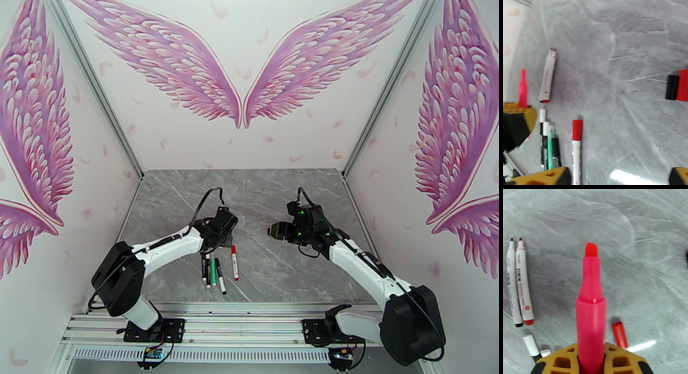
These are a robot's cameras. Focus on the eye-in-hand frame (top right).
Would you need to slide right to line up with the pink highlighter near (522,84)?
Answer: no
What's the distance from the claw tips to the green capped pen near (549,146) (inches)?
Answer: about 11in
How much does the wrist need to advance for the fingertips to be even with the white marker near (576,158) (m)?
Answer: about 0.13m
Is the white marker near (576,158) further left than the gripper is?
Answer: yes
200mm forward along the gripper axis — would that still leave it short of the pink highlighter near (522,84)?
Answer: no
